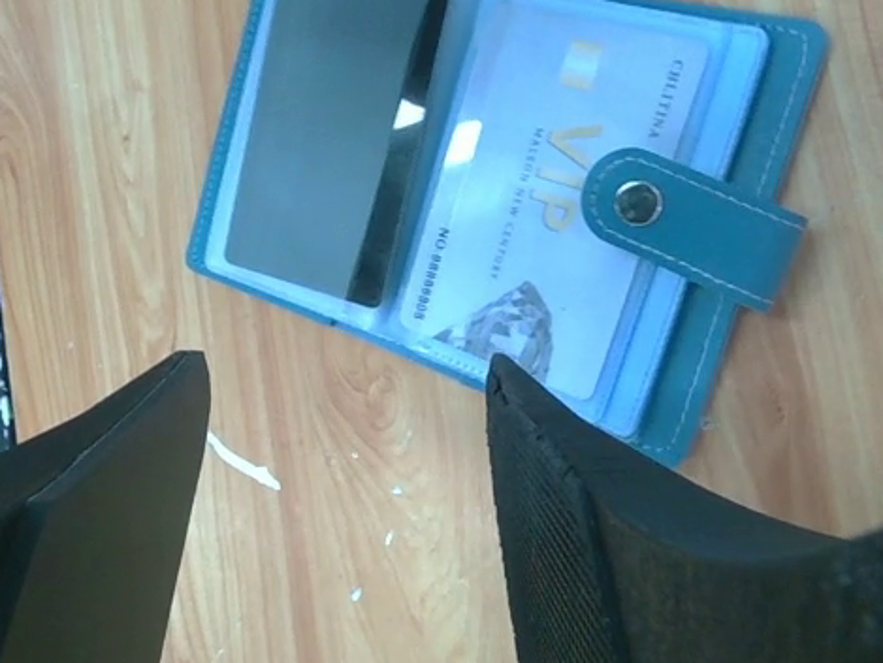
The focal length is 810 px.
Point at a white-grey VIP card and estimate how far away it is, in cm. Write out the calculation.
Pixel: (586, 76)
Edge pixels: (490, 354), (606, 11)
Apparent size = sqrt((606 - 490)^2 + (354 - 11)^2) = 362 px
Actual size ≈ 8.6 cm
Depth = focal length * actual size / apparent size = 810 * 8.6 / 362 = 19.2 cm
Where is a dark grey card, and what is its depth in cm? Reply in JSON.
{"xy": [353, 32], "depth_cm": 22.1}
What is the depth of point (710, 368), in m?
0.181
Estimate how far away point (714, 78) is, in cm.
17.6
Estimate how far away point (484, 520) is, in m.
0.214
